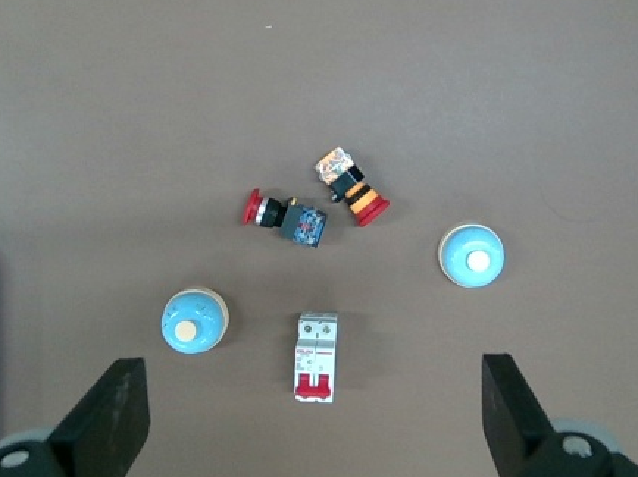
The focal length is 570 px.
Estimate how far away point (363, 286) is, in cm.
57.6
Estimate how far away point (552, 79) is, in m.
0.573
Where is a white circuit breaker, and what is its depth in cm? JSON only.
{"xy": [313, 376], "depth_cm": 51.1}
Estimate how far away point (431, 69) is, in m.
0.573
